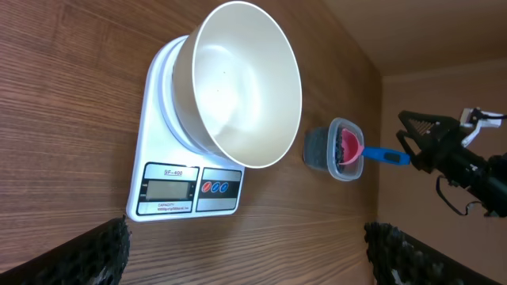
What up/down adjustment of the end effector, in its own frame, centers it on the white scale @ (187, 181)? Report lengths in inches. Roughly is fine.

down: 4 inches

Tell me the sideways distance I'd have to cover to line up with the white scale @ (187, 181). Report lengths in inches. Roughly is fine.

left: 3 inches

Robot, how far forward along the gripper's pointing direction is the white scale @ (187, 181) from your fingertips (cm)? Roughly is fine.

~18 centimetres

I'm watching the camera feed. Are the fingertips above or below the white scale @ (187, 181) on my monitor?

below

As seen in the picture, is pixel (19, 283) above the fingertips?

no

